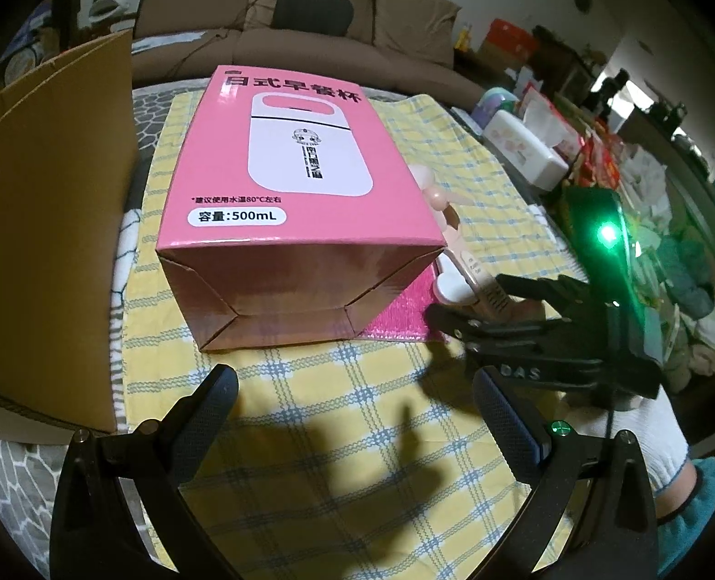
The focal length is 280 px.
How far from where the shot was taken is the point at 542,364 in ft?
0.369

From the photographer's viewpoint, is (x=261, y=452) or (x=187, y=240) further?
(x=261, y=452)

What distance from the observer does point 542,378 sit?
0.114 meters

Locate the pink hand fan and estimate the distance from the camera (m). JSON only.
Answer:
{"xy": [467, 266], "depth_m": 0.222}

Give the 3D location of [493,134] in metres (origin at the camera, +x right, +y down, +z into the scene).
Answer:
(0.278, -0.316, 0.464)

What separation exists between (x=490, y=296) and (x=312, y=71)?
0.961 meters

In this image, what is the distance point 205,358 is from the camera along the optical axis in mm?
146

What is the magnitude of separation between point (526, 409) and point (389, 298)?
0.268 feet

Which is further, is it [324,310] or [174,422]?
[324,310]

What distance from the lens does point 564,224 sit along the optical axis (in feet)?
1.317

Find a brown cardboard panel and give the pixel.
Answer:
[60, 243]

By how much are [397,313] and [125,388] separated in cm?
19.2

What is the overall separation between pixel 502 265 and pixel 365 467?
24.8cm

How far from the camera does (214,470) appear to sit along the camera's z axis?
0.378 feet

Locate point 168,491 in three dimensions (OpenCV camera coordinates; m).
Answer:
(-0.044, 0.048, 0.042)

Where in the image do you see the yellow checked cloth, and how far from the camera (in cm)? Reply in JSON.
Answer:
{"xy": [357, 449], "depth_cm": 14.7}

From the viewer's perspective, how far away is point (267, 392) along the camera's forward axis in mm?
149

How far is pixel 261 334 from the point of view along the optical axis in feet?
0.454

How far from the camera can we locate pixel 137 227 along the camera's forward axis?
0.577 ft

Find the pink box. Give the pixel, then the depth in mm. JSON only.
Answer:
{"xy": [293, 175], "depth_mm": 90}

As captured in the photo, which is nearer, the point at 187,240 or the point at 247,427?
the point at 187,240
